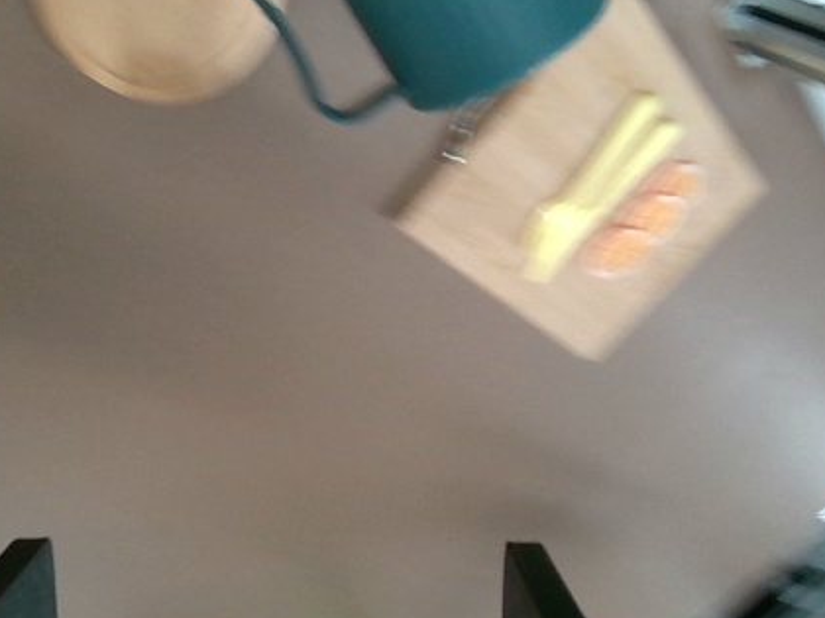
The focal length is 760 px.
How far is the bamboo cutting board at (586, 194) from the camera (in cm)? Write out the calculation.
Physical size ≈ 23.8 cm
Opposite edges: (495, 295), (692, 79)
Size in pixels = √((692 − 495)² + (295 − 79)²) = 292 px
Depth = focal length × physical size ÷ size in pixels = 760 × 23.8 ÷ 292 = 61.9 cm
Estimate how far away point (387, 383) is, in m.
0.706
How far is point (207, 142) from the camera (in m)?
0.498
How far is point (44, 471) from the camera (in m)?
0.602
